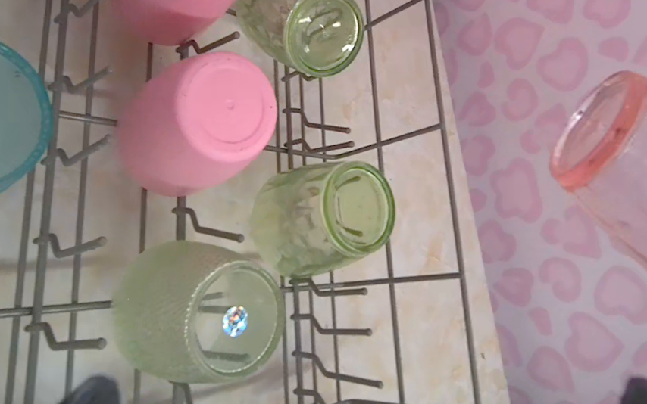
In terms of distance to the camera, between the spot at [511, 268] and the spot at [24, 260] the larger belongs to the spot at [511, 268].
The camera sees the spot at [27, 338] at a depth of 337 mm.
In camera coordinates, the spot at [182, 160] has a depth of 286 mm.
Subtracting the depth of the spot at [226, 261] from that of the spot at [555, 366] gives 467 mm.
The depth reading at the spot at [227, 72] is 279 mm.
